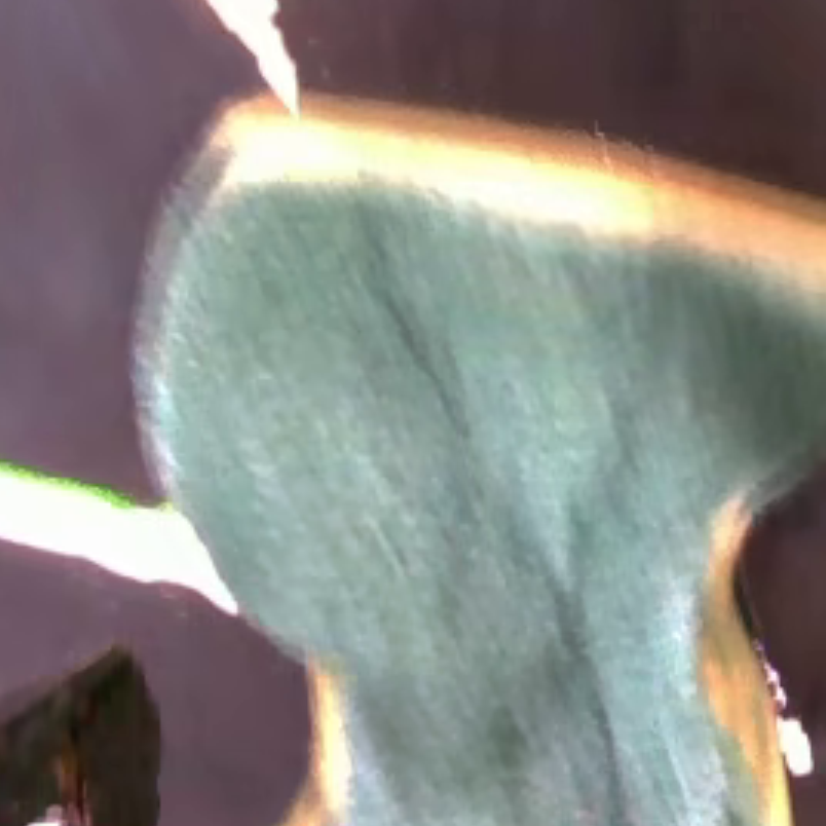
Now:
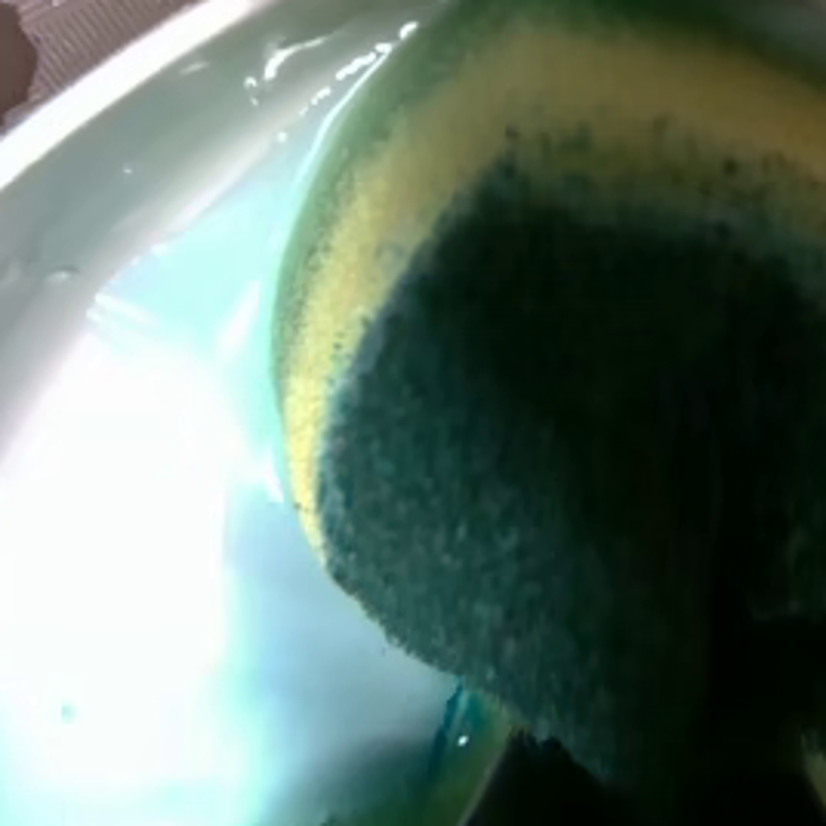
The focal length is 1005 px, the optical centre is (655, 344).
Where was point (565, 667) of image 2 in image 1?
moved
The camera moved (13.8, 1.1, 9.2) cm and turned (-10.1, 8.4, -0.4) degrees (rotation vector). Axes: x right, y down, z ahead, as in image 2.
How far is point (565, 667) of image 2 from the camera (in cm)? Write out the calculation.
Same point in image 1: it moved, so can't triangulate
Depth by eye ≈ 7.2 cm
